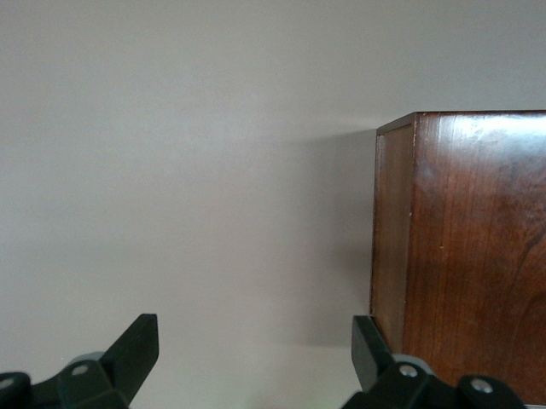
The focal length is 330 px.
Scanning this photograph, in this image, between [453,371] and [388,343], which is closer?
[453,371]

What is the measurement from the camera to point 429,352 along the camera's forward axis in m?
0.395

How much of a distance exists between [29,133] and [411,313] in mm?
729

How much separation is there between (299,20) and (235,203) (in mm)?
335

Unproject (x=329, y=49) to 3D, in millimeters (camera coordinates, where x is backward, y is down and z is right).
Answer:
(-557, -268, 91)

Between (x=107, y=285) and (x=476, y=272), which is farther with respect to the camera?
(x=107, y=285)

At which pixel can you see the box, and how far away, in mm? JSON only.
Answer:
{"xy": [465, 247], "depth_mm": 372}

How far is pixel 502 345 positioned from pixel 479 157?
22.3 centimetres

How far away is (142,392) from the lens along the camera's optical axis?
0.686 meters

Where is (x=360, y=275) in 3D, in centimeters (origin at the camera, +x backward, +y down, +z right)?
(-60.6, 12.4, 15.5)

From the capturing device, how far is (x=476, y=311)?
382 mm

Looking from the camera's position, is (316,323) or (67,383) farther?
(316,323)

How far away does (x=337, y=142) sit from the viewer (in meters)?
0.577

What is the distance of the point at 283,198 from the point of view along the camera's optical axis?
60.0cm

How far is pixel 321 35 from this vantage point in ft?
1.820

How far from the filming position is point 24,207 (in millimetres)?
653

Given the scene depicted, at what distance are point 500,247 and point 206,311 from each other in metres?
0.502

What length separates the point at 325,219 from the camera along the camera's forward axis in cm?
59.8
